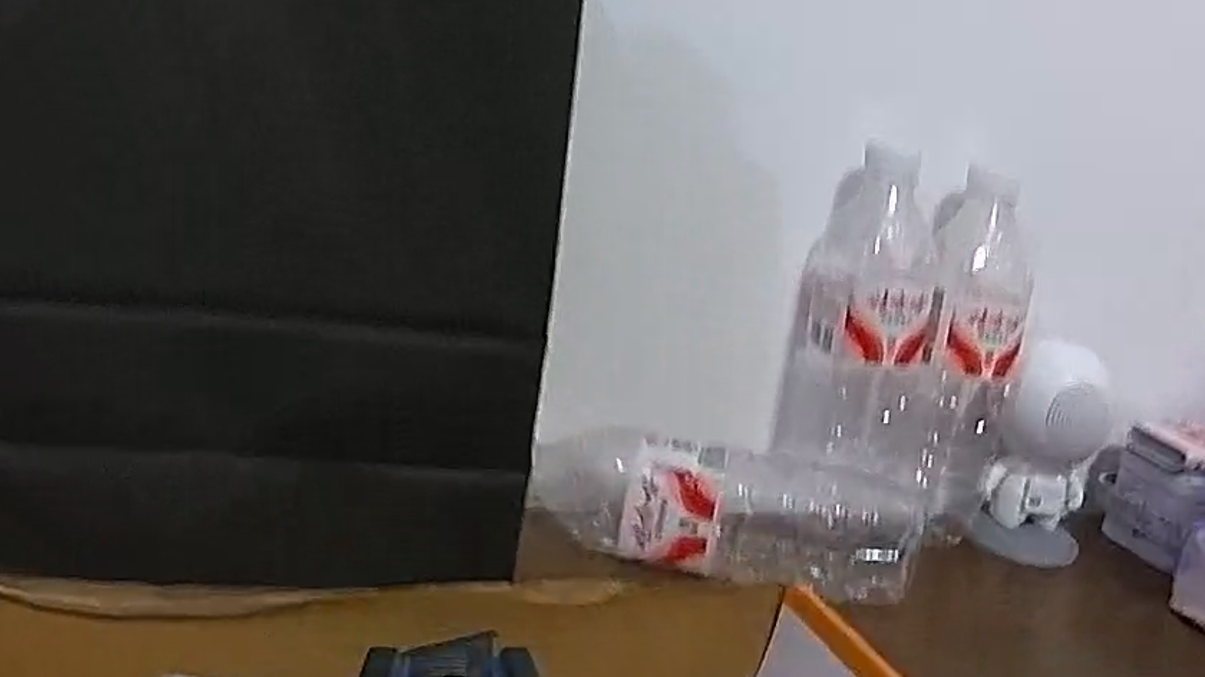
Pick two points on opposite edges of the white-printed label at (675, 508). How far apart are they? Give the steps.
Real size ≈ 4.7 cm
Opposite edges: (627, 498), (719, 517)
Size in the image = √((719 − 627)² + (517 − 498)²) = 94 px
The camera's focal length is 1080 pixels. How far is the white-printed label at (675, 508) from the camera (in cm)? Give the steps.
Depth = focal length × real size ÷ size in the image = 1080 × 4.7 ÷ 94 = 54.0 cm
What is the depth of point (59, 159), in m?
0.415
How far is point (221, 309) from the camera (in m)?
0.445
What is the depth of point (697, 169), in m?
0.566
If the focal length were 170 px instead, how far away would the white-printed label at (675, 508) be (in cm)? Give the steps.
Depth = focal length × real size ÷ size in the image = 170 × 4.7 ÷ 94 = 8.5 cm
